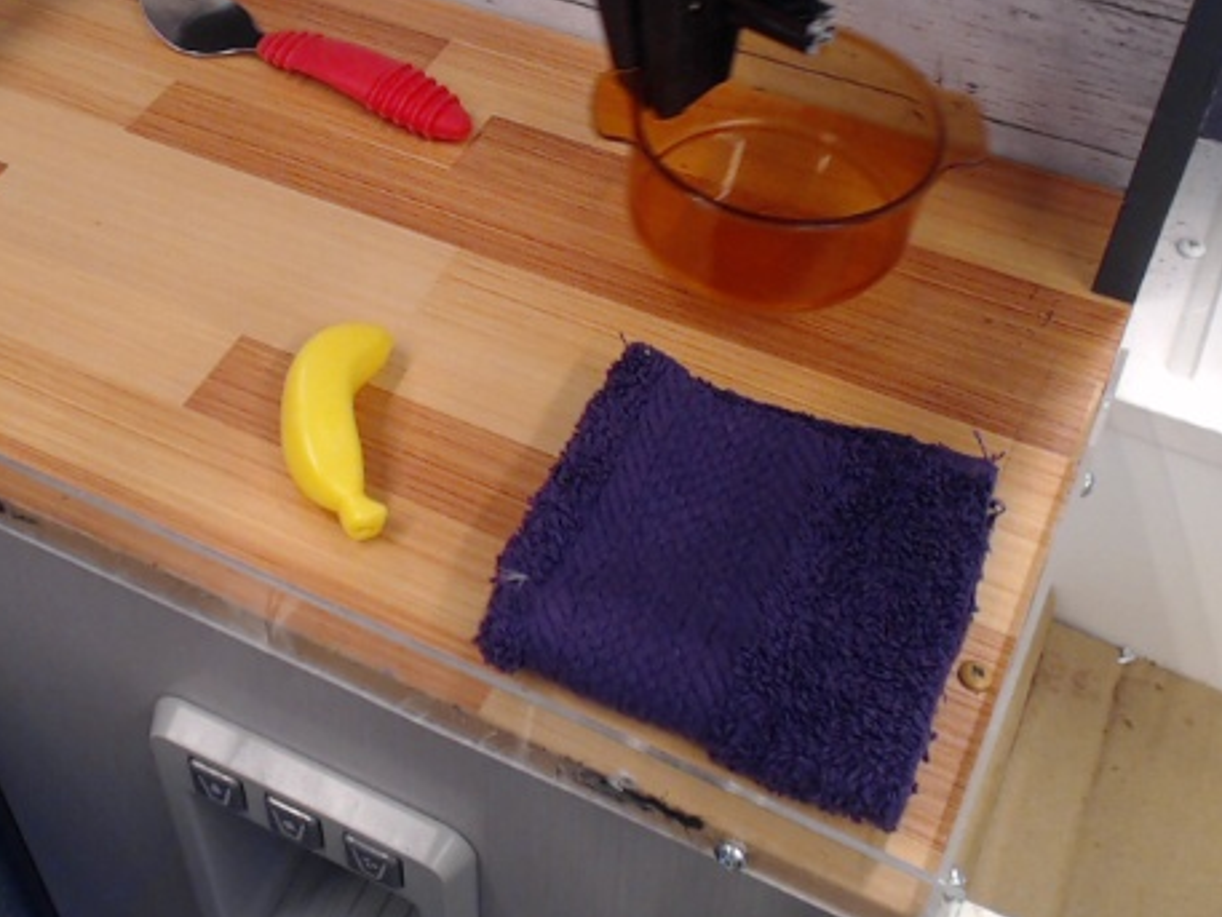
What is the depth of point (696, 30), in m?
0.435
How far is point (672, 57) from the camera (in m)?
0.448
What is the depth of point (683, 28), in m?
0.436
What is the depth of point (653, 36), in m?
0.467
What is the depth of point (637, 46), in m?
0.464
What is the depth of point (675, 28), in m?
0.439
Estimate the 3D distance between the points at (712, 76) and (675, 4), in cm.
4.0
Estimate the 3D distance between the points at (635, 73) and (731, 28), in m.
0.030
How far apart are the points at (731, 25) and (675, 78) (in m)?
0.024
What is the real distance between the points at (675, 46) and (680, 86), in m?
0.014
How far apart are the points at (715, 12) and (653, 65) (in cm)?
4.1
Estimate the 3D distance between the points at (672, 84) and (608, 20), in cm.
2.6
